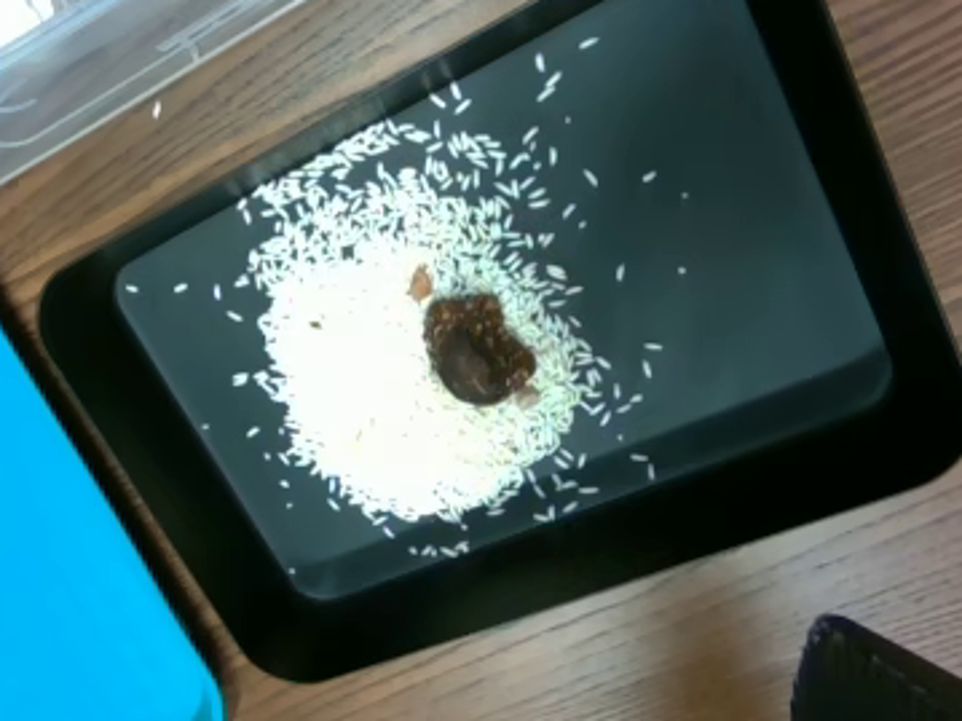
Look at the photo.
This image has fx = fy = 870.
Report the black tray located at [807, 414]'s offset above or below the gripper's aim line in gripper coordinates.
You'd move 8.0 cm down.

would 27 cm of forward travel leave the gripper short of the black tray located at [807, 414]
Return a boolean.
False

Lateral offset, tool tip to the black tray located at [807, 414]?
Maybe 15.3 cm to the right.

